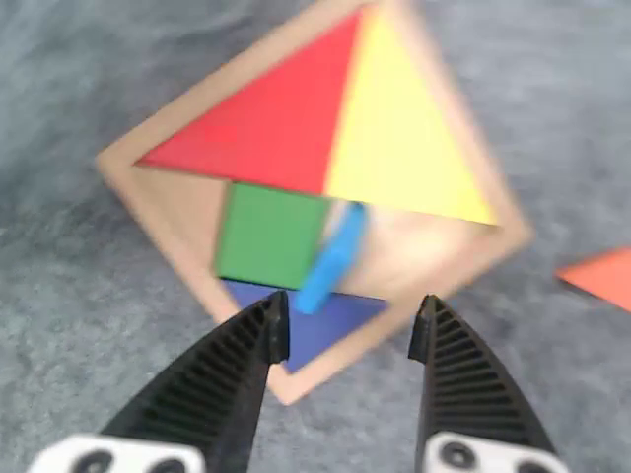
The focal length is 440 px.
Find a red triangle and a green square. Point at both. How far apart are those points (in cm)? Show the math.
Red triangle: at (268, 135), depth ≈ 16.1 cm
Green square: at (272, 227), depth ≈ 16.7 cm
Offset in the image plane ≈ 3.3 cm
Depth offset = 16.7 - 16.1 = 0.6 cm
Total distance = √(offset in the image plane² + depth offset²) = √(3.3² + 0.6²) = 3.4 cm
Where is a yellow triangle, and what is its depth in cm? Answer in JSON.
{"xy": [397, 155], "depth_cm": 16.8}
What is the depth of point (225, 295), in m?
0.17
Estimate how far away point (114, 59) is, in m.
0.16
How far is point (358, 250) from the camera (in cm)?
17.9
